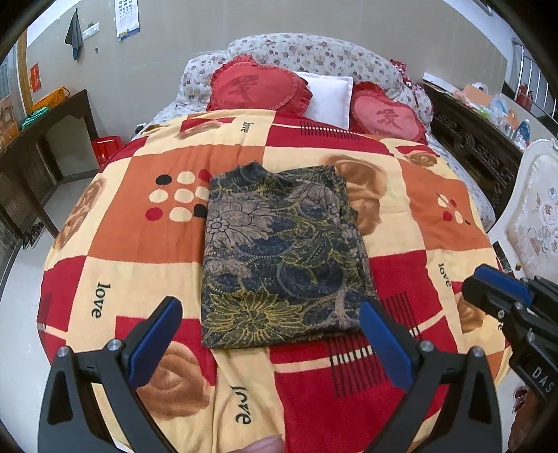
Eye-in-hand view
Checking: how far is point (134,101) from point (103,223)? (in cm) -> Estimated: 135.0cm.
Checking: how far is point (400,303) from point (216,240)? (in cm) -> Estimated: 28.2cm.
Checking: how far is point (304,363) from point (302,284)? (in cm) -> Estimated: 9.9cm.
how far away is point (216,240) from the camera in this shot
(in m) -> I'd say 0.279m.
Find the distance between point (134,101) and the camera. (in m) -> 1.038m.
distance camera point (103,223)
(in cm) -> Looks like 30.2cm.
